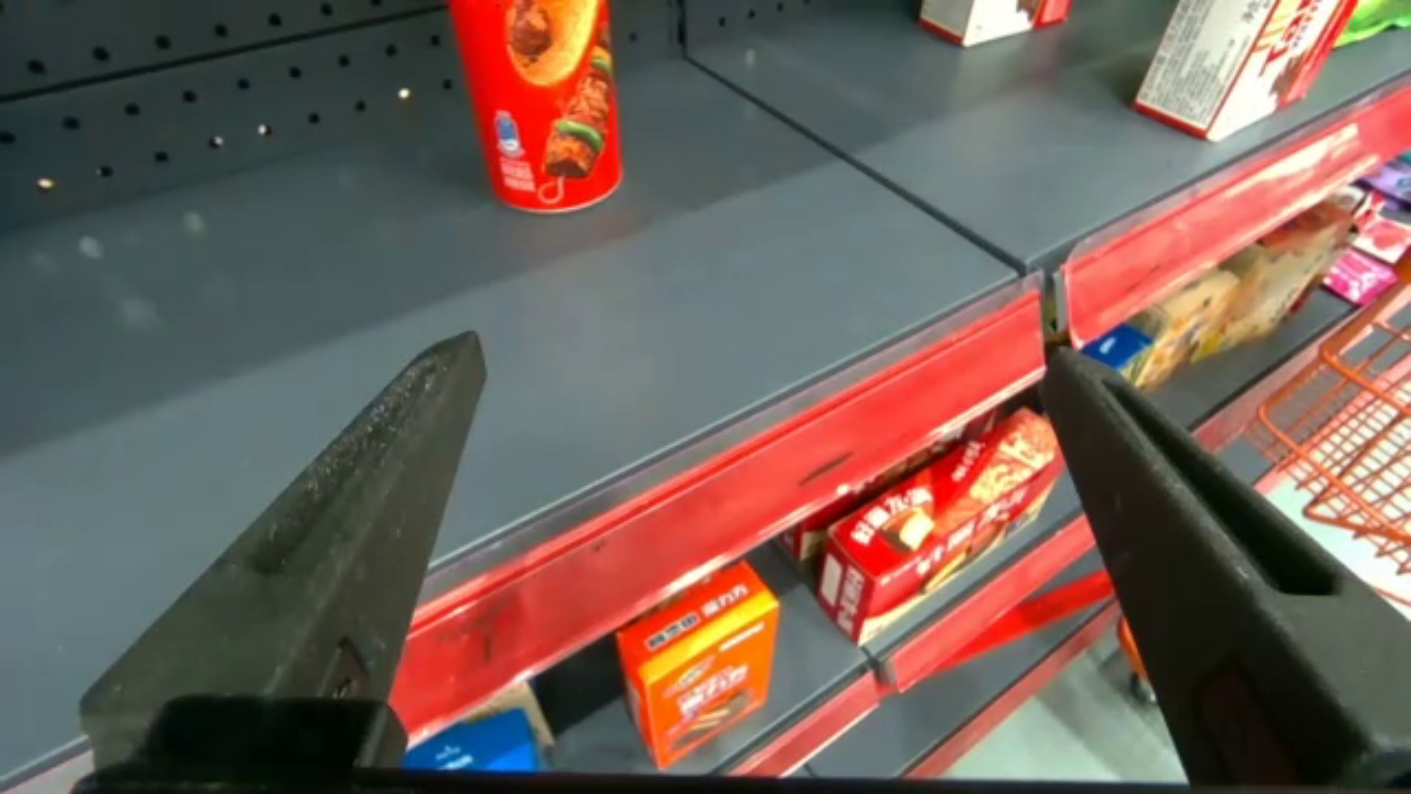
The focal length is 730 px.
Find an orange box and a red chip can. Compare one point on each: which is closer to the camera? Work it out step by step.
Orange box: at (704, 660), depth: about 48.3 cm
Red chip can: at (536, 100), depth: about 31.1 cm
Depths: 31.1 < 48.3
Closer: red chip can
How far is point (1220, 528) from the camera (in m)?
0.086
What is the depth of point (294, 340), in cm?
29.5
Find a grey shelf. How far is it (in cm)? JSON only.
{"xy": [728, 287], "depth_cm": 31.6}
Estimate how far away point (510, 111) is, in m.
0.315
